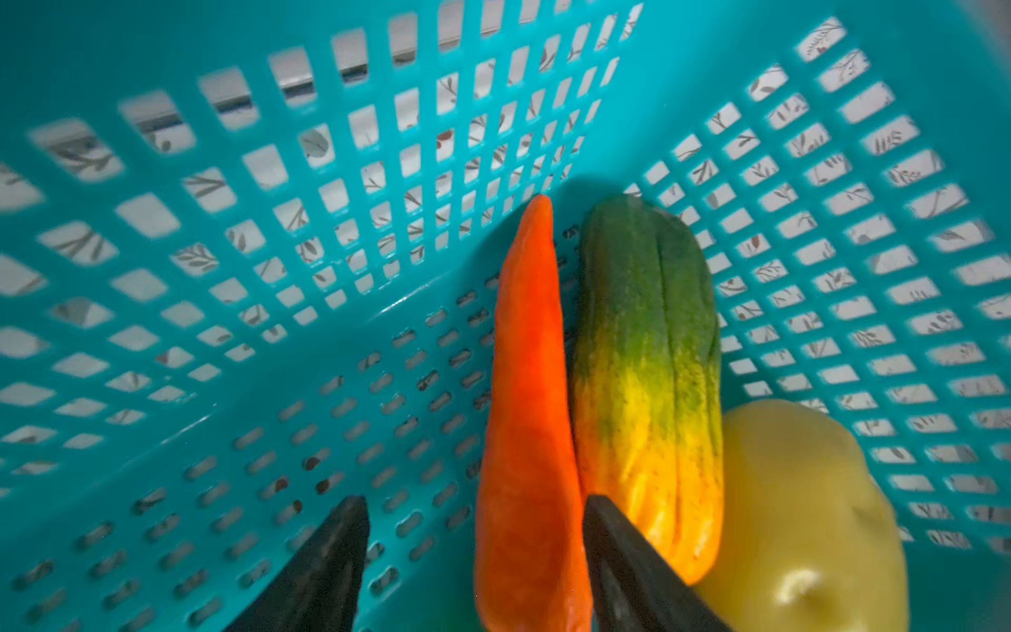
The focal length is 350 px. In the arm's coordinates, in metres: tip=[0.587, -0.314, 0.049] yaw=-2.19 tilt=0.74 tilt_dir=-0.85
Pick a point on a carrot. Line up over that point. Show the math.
Carrot: pixel (525, 410)
Spot straight below the gripper: (450, 487)
Error right in the image ≈ 0.019 m
Error up in the image ≈ 0.026 m
Image right, in the arm's axes = (cos(yaw), sin(yaw)) = (cos(-2.19), sin(-2.19)) = (-0.580, -0.814)
Image up, in the arm's axes = (-sin(yaw), cos(yaw)) = (0.814, -0.580)
Move = error right × image right + error up × image up = 0.019 × (-0.580, -0.814) + 0.026 × (0.814, -0.580) = (0.010, -0.031) m
Target = tip + move = (0.587, -0.314) + (0.010, -0.031) = (0.597, -0.345) m
Length of the move = √(0.010² + (-0.031)²) = 0.033 m
Lined up before the move (within 0.02 m)? 0.033 ≥ 0.02, so no
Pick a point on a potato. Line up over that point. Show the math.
Potato: pixel (793, 520)
Spot straight below the gripper: (450, 487)
Error right in the image ≈ 0.098 m
Error up in the image ≈ -0.005 m
Image right, in the arm's axes = (cos(yaw), sin(yaw)) = (cos(-2.19), sin(-2.19)) = (-0.580, -0.814)
Image up, in the arm's axes = (-sin(yaw), cos(yaw)) = (0.814, -0.580)
Move = error right × image right + error up × image up = 0.098 × (-0.580, -0.814) + (-0.005) × (0.814, -0.580) = (-0.061, -0.077) m
Target = tip + move = (0.587, -0.314) + (-0.061, -0.077) = (0.526, -0.391) m
Length of the move = √((-0.061)² + (-0.077)²) = 0.098 m
Lined up before the move (within 0.02 m)? 0.098 ≥ 0.02, so no
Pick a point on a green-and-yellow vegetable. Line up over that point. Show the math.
Green-and-yellow vegetable: pixel (645, 356)
Spot straight below the gripper: (450, 487)
Error right in the image ≈ 0.054 m
Error up in the image ≈ 0.041 m
Image right, in the arm's axes = (cos(yaw), sin(yaw)) = (cos(-2.19), sin(-2.19)) = (-0.580, -0.814)
Image up, in the arm's axes = (-sin(yaw), cos(yaw)) = (0.814, -0.580)
Move = error right × image right + error up × image up = 0.054 × (-0.580, -0.814) + 0.041 × (0.814, -0.580) = (0.002, -0.068) m
Target = tip + move = (0.587, -0.314) + (0.002, -0.068) = (0.589, -0.382) m
Length of the move = √(0.002² + (-0.068)²) = 0.068 m
Lined up before the move (within 0.02 m)? 0.068 ≥ 0.02, so no
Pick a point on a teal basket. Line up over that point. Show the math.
Teal basket: pixel (219, 285)
Spot straight below the gripper: (450, 487)
Error right in the image ≈ -0.064 m
Error up in the image ≈ 0.053 m
Image right, in the arm's axes = (cos(yaw), sin(yaw)) = (cos(-2.19), sin(-2.19)) = (-0.580, -0.814)
Image up, in the arm's axes = (-sin(yaw), cos(yaw)) = (0.814, -0.580)
Move = error right × image right + error up × image up = -0.064 × (-0.580, -0.814) + 0.053 × (0.814, -0.580) = (0.080, 0.021) m
Target = tip + move = (0.587, -0.314) + (0.080, 0.021) = (0.667, -0.293) m
Length of the move = √(0.080² + 0.021²) = 0.083 m
Lined up before the move (within 0.02 m)? 0.083 ≥ 0.02, so no
